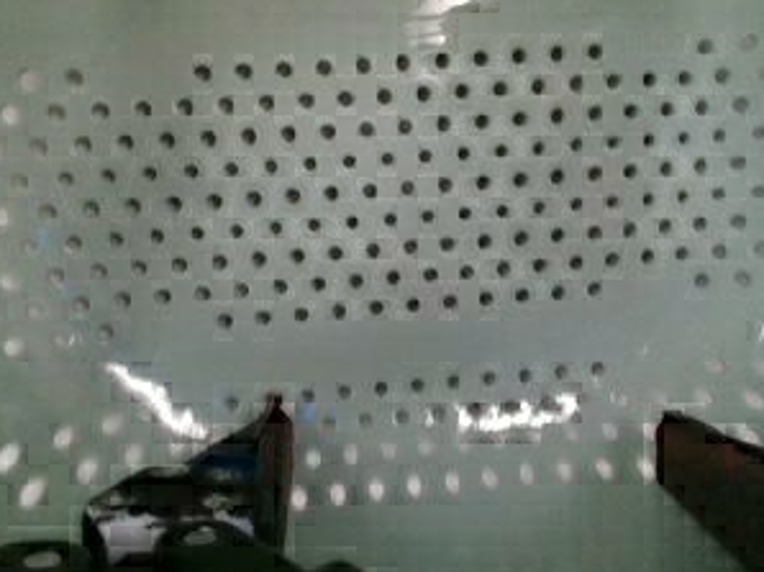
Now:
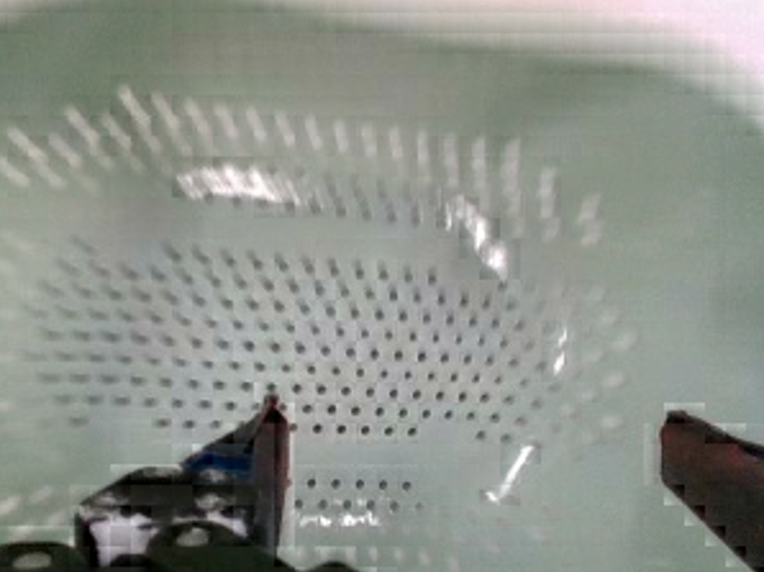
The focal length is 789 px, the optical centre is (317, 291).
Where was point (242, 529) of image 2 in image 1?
on the gripper
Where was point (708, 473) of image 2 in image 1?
on the gripper
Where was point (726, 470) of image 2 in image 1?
on the gripper
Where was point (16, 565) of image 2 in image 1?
on the gripper
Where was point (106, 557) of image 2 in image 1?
on the gripper
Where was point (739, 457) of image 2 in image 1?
on the gripper
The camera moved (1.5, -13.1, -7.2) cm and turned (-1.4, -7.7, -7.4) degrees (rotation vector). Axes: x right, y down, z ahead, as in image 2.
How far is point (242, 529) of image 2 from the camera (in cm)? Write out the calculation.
In image 1: it moves with the camera, so can't triangulate
Depth by eye ≈ 11.0 cm
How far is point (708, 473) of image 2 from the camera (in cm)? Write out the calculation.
In image 1: it moves with the camera, so can't triangulate
Depth by eye ≈ 15.3 cm
